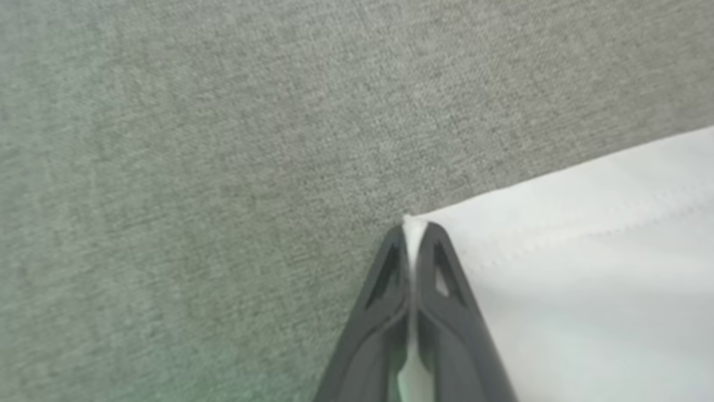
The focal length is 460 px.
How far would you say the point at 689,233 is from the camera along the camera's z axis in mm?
94

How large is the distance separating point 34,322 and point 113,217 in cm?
2.6

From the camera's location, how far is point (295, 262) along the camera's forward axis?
9.6 centimetres

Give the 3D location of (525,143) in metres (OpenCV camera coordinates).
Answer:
(0.039, -0.013, 0.102)

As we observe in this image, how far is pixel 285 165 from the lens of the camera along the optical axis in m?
0.101

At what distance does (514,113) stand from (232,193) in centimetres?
6.6

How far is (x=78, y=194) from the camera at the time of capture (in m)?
0.101

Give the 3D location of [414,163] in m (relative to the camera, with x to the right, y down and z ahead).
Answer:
(0.013, -0.009, 0.101)

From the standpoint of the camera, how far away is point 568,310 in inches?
3.63

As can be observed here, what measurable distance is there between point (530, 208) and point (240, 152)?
6.5 centimetres

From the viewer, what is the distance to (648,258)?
0.093m

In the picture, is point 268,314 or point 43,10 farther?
point 43,10

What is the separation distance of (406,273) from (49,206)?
7.6cm

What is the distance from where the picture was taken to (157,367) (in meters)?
0.092

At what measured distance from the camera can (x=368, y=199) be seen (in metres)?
0.099

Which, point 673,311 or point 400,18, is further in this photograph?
point 400,18

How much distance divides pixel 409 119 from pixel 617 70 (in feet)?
0.177

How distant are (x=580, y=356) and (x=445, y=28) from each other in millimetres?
82

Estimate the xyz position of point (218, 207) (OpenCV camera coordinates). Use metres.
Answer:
(-0.029, 0.001, 0.099)

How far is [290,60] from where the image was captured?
0.108m
